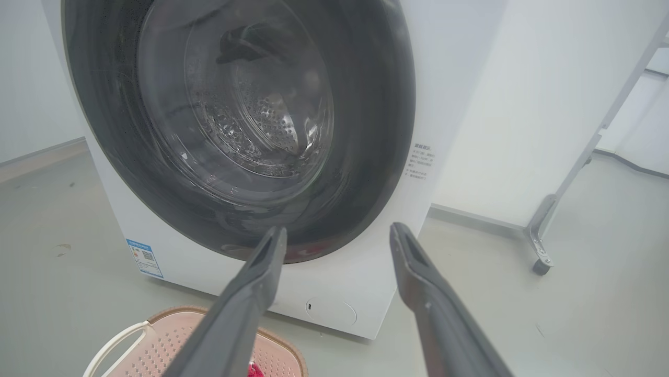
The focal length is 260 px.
Of point (265, 174) and point (169, 240), the one with the larger depth is point (169, 240).
From the lens, point (415, 170) is about 13.1 in away.
The distance from the camera to point (137, 358) is 15.8 in.
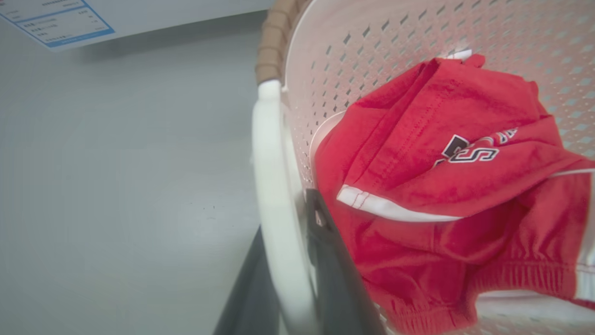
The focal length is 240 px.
Of point (496, 120) and point (71, 292), the one with the larger depth is point (71, 292).
From the lens, point (203, 37) is about 10.5 in away.
The distance from the camera to point (211, 312) is 9.2 in.
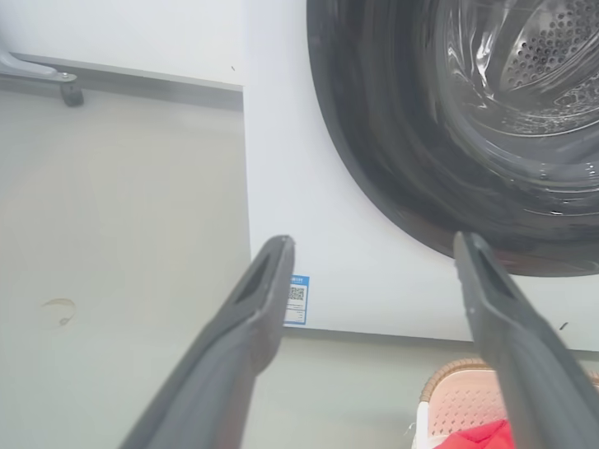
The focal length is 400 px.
Of point (284, 77) and point (26, 448), the one with the larger depth is point (26, 448).
From the lens, point (251, 441) is about 20.1 in away.
The distance from the camera to point (427, 314) is 21.8 in.
